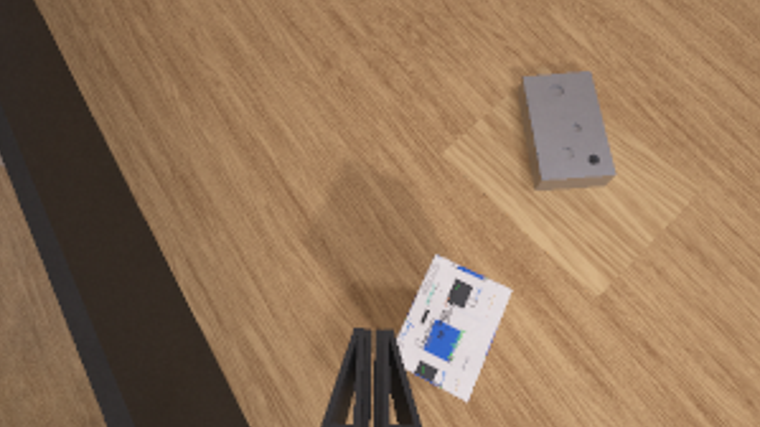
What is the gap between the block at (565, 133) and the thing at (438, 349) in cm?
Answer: 19.0 cm
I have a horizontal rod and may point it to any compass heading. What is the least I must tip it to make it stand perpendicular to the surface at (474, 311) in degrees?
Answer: 90°
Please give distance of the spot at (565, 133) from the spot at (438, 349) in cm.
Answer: 39.3 cm
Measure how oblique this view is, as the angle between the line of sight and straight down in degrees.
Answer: 17°
